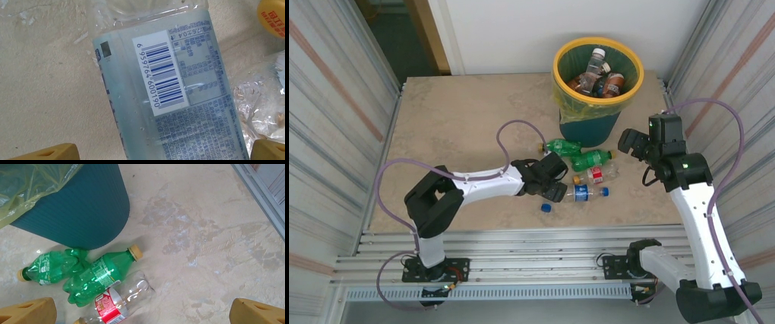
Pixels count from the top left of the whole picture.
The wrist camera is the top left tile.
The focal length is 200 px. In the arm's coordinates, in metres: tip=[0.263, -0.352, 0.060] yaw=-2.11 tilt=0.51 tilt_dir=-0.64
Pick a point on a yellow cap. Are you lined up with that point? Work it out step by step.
Yellow cap: at (284, 12)
Going straight down, the gripper lands at: (163, 150)
Offset right in the image: about 0.061 m
Offset up in the image: about 0.068 m
Image right, in the arm's axes = (cos(yaw), sin(yaw)) = (cos(-2.11), sin(-2.11)) = (-0.513, -0.858)
Image up, in the arm's axes = (-sin(yaw), cos(yaw)) = (0.858, -0.513)
Move = offset right * image right + offset up * image up = 0.061 * (-0.513, -0.858) + 0.068 * (0.858, -0.513) = (0.027, -0.087) m
Goal = tip + move = (0.263, -0.352) + (0.027, -0.087) = (0.290, -0.439) m
Length of the move = sqrt(0.027^2 + (-0.087)^2) = 0.091 m
Lined up (within 0.02 m)? 0.091 >= 0.02, so no
